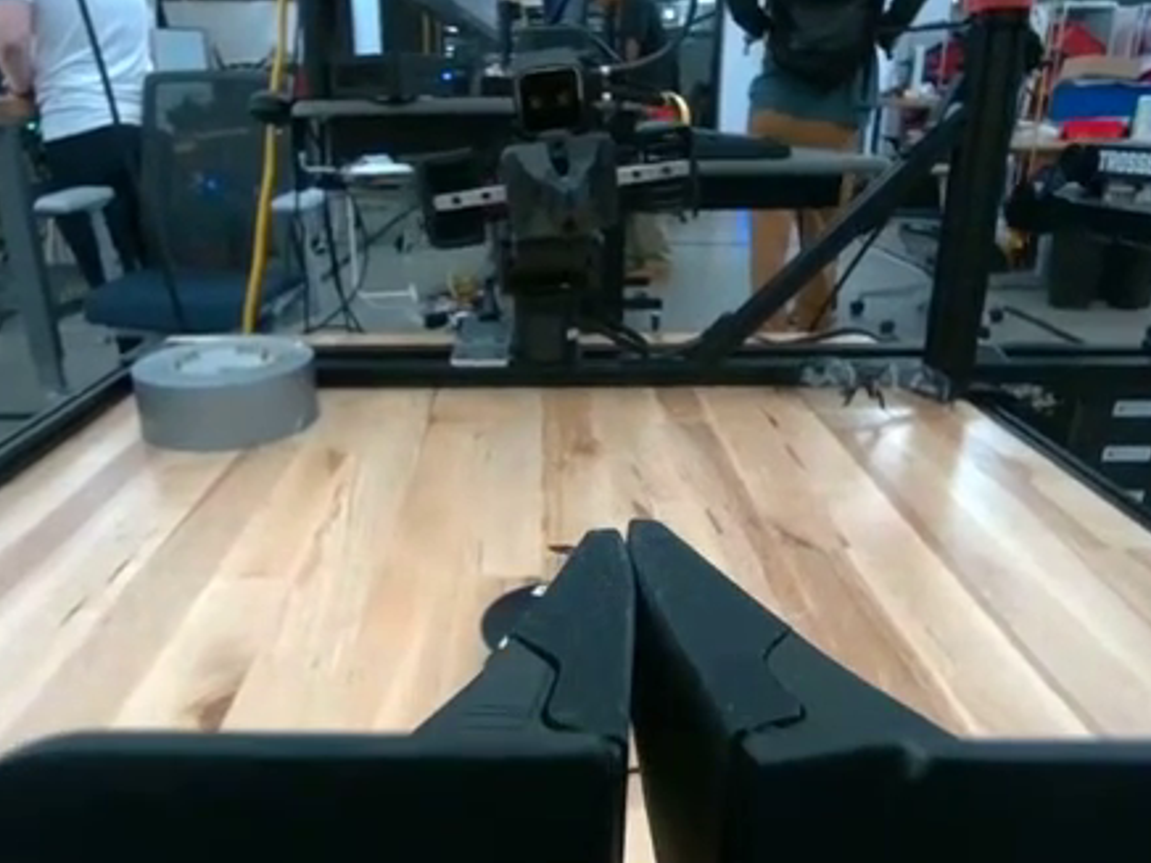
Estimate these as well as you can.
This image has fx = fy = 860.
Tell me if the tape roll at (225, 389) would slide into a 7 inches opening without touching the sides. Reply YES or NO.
YES
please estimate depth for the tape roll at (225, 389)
649 millimetres
